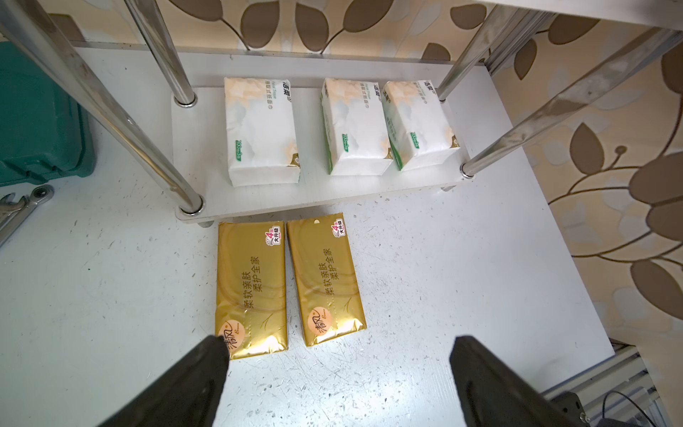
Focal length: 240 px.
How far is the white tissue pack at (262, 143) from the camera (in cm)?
31.2
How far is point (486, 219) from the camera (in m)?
0.508
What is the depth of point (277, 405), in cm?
32.4
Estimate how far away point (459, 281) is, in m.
0.447
